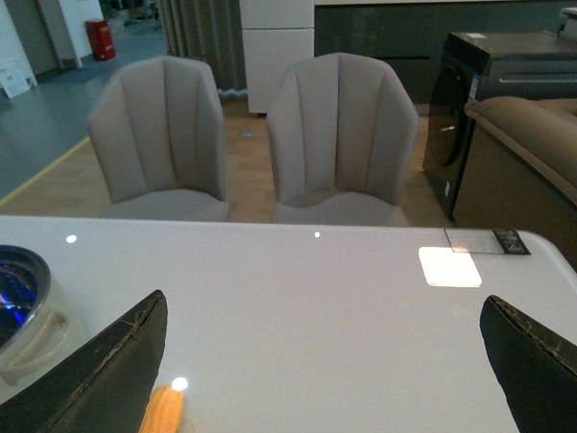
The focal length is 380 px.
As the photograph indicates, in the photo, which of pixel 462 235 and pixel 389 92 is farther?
pixel 389 92

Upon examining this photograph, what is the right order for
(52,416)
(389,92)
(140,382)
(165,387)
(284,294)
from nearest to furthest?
(52,416)
(140,382)
(165,387)
(284,294)
(389,92)

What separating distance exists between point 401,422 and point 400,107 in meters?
0.92

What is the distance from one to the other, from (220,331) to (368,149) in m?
0.88

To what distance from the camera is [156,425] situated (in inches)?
14.89

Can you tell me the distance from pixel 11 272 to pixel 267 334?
338 millimetres

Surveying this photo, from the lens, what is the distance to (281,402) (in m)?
0.45

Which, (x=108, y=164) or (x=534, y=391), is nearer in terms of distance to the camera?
(x=534, y=391)

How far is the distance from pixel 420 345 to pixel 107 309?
0.47 metres

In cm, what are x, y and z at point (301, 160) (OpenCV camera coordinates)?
(4.6, -18.8, 129.9)

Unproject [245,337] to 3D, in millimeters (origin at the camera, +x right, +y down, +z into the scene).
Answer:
(-61, 172, 542)

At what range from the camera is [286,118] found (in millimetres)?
1183

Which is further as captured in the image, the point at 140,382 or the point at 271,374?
the point at 271,374

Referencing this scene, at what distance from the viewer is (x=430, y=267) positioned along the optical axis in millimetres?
663

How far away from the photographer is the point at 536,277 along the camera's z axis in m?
0.64

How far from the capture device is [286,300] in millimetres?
609

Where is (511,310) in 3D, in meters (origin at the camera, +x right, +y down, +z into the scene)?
(0.053, 0.023, 0.090)

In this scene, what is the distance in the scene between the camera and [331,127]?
124.0 cm

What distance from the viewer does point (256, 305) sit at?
59.9 cm

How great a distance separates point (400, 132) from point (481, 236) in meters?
0.52

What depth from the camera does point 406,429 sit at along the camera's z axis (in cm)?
42.4

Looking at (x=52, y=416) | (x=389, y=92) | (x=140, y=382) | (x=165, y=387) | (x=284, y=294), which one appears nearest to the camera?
(x=52, y=416)

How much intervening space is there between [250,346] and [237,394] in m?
0.08
